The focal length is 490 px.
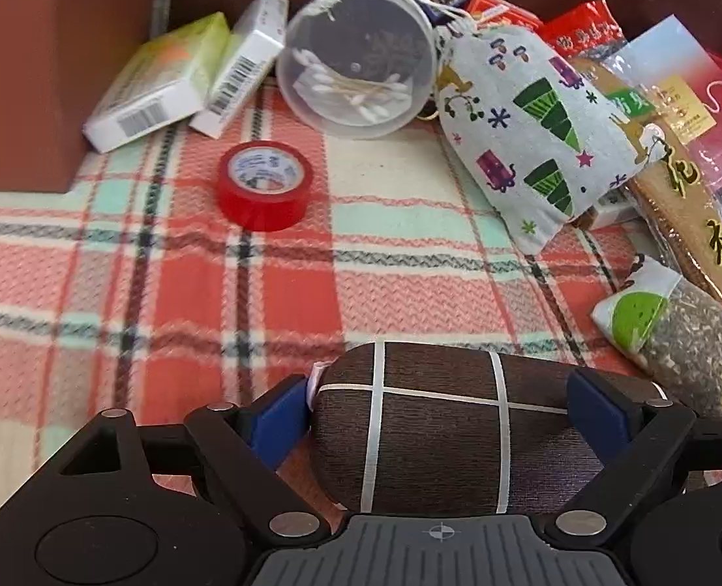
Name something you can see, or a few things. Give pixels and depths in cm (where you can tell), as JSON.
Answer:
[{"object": "red tape roll", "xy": [265, 186], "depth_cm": 21.8}, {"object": "printed drawstring pouch", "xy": [536, 130], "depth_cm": 23.6}, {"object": "brown cardboard box", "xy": [14, 78]}, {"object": "brown case", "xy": [441, 450], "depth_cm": 12.5}, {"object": "plaid cloth", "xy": [92, 293], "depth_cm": 18.2}]

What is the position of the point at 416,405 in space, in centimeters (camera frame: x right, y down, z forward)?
(1.5, 3.1, 13.0)

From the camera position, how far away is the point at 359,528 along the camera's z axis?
6.1 cm

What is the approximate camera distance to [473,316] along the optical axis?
0.22 metres

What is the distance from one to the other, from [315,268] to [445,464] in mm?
117

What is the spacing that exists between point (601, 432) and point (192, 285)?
0.16m

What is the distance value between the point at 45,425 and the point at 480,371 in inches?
6.01

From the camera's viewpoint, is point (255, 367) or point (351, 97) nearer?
point (255, 367)

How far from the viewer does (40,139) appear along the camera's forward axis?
0.604 ft

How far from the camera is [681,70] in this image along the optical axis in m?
0.28

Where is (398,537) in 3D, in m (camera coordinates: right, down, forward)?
(0.004, 0.032, 0.059)

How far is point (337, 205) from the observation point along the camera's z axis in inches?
9.70

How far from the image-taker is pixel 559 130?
232mm

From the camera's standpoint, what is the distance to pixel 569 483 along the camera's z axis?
0.12 m

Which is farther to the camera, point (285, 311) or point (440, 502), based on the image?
point (285, 311)

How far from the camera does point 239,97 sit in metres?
0.24

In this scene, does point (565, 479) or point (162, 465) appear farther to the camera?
point (565, 479)

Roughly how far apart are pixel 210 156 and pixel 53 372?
0.14m
